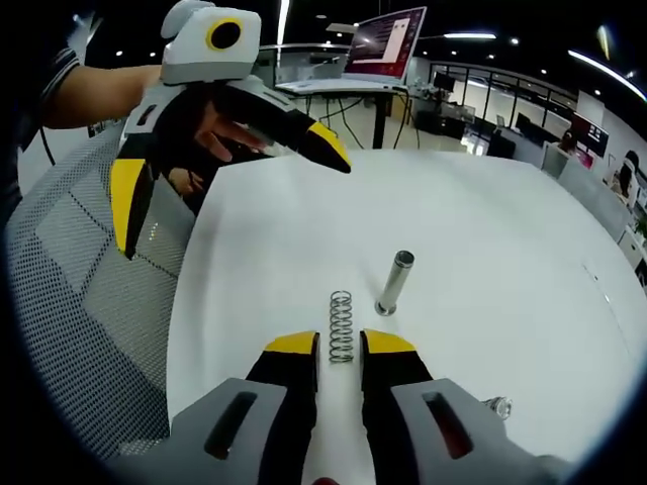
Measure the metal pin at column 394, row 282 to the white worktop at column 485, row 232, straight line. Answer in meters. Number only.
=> 0.195
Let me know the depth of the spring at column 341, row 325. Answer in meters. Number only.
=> 0.139
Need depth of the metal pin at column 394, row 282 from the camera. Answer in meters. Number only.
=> 0.128
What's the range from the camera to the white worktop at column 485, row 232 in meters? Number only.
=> 0.230
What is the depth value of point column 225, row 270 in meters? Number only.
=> 0.182
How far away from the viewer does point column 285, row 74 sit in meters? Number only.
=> 3.815
